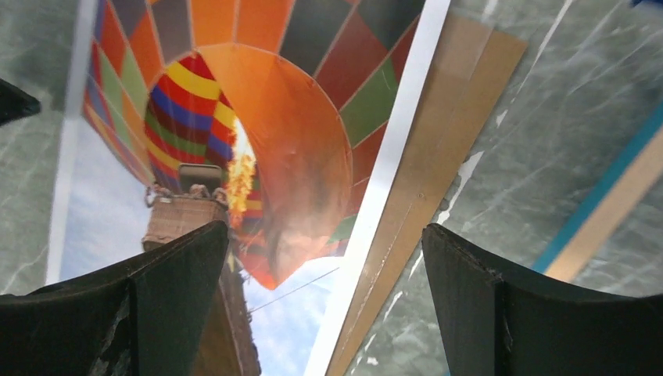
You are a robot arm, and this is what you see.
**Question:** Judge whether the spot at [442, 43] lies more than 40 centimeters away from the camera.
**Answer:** no

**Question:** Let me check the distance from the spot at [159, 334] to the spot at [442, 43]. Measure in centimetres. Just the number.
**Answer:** 21.4

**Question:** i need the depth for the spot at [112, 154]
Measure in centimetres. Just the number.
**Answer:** 30.2

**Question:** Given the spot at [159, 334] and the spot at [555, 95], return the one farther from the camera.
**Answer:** spot at [555, 95]

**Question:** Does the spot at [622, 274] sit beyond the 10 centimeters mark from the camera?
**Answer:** yes

